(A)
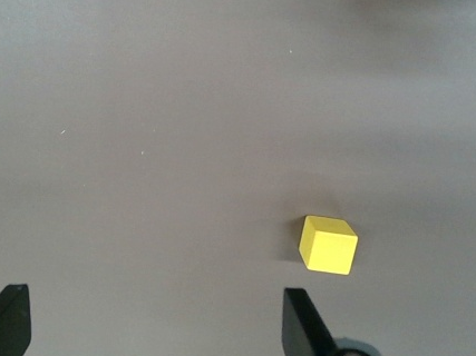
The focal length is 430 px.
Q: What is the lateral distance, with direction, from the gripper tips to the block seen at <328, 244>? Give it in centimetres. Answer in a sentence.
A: Compared with the fingertips, the block seen at <328, 244> sits off to the side by 17.3 cm right.
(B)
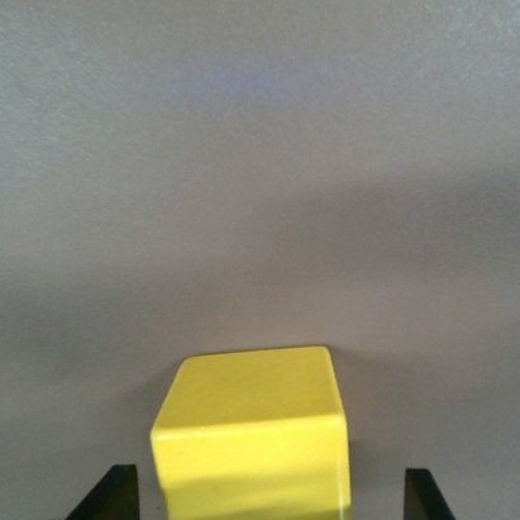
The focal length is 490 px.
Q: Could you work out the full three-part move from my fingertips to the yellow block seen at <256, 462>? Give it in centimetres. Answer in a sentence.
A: The gripper-frame move from the fingertips to the yellow block seen at <256, 462> is 0.3 cm left, 2.3 cm up and 3.3 cm back.
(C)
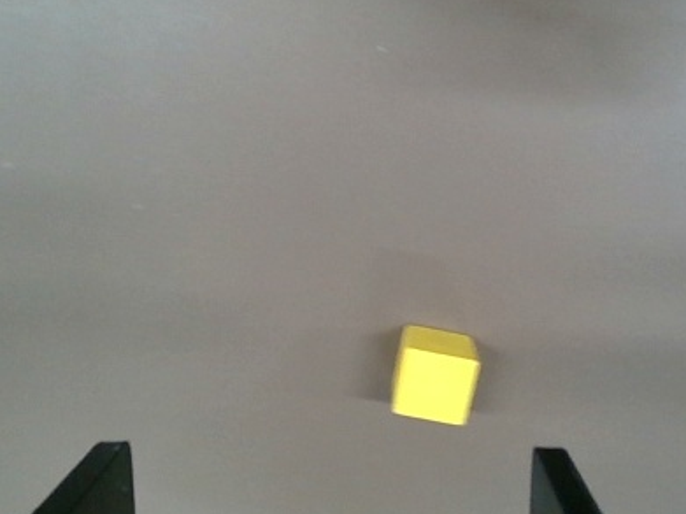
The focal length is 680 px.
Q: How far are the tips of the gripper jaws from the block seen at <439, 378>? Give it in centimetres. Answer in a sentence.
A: The Euclidean distance from the gripper fingertips to the block seen at <439, 378> is 30.9 cm.
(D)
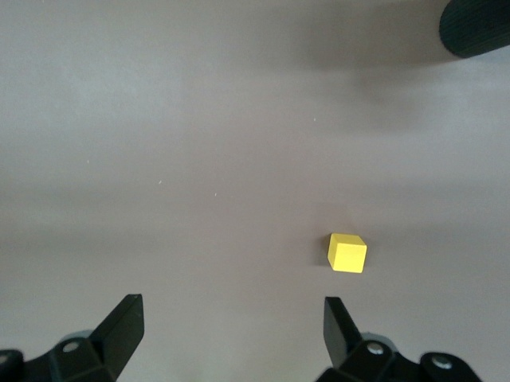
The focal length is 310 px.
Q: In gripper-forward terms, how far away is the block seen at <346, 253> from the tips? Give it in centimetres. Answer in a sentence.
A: In the gripper's forward direction, the gap from the tips to the block seen at <346, 253> measures 33.4 cm.
